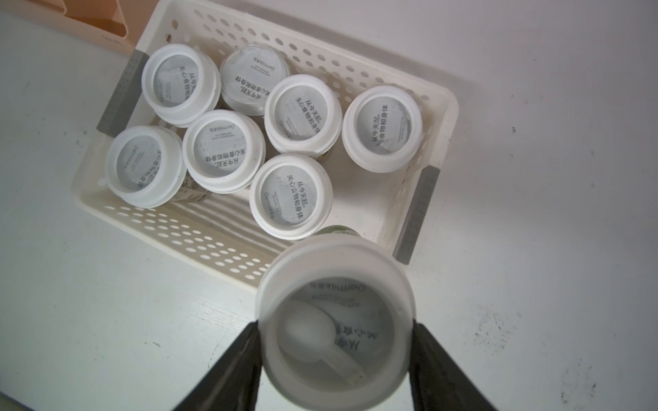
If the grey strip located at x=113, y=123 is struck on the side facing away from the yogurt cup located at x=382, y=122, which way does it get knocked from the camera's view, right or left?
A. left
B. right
B. right
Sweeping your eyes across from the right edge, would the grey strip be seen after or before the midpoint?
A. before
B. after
B. after
